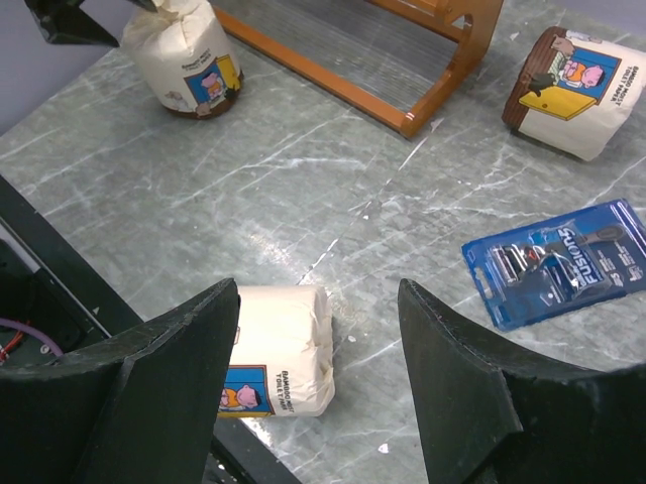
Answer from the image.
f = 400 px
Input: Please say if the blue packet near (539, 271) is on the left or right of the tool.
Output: Right, I think.
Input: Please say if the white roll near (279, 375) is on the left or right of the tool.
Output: Left, I think.
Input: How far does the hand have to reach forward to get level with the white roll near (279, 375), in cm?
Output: Something like 3.6 cm.
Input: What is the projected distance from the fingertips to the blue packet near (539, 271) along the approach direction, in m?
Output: 0.161 m.
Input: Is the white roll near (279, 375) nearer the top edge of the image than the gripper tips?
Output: No.
